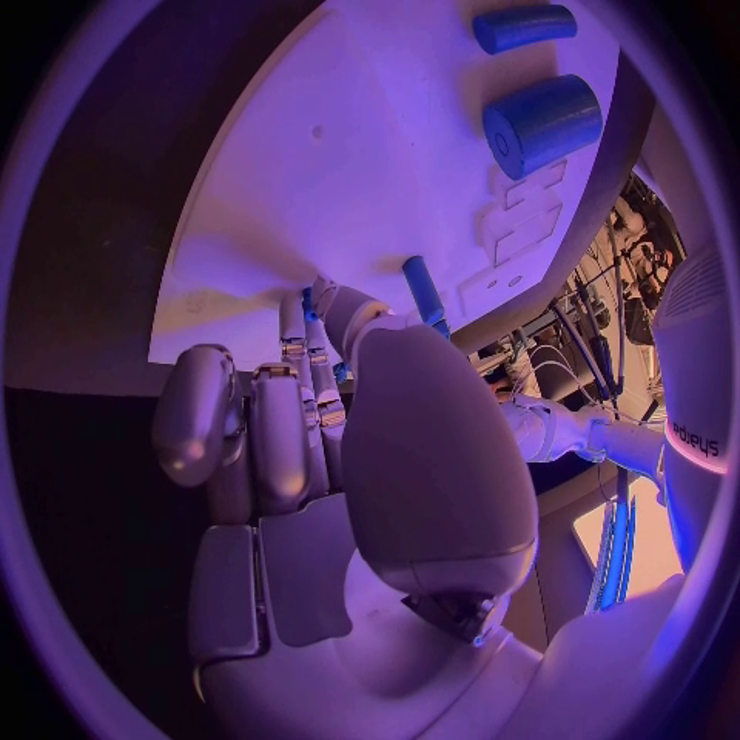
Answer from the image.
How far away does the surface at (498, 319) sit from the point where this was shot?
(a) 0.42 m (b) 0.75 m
(a)
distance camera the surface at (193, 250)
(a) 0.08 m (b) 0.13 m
(a)
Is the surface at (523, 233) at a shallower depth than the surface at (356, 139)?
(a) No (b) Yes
(a)
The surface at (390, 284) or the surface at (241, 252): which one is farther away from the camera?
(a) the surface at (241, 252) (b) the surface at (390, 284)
(b)
